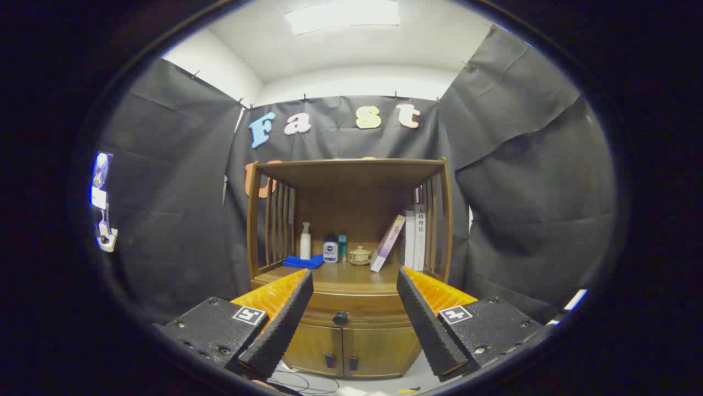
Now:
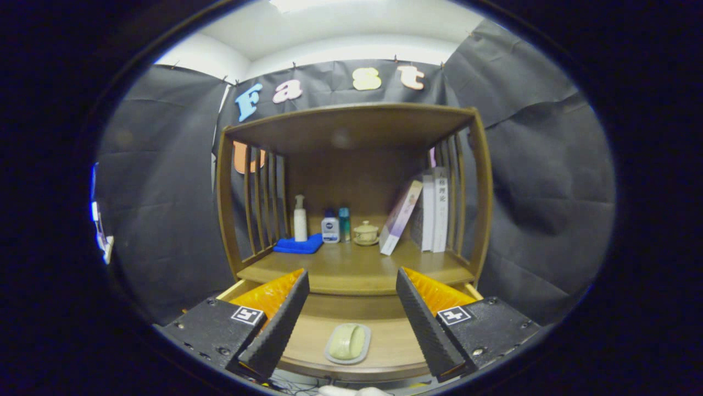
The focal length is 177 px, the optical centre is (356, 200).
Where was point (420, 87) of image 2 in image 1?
[415, 125]
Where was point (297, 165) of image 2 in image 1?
[306, 197]
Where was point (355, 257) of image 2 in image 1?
[350, 274]
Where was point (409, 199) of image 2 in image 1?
[395, 229]
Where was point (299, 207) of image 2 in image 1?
[305, 231]
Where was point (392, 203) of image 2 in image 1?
[383, 232]
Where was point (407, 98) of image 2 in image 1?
[402, 138]
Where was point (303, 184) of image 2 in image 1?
[310, 213]
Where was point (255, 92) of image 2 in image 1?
[268, 121]
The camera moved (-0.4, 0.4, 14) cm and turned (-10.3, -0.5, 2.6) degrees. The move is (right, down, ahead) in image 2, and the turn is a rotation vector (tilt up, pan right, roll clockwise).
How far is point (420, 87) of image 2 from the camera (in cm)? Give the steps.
In image 1: (415, 125)
Lens distortion: too large to triangulate
Estimated depth ≈ 83.1 cm
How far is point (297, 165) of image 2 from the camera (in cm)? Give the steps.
In image 1: (306, 197)
Lens distortion: too large to triangulate
Estimated depth ≈ 62.6 cm
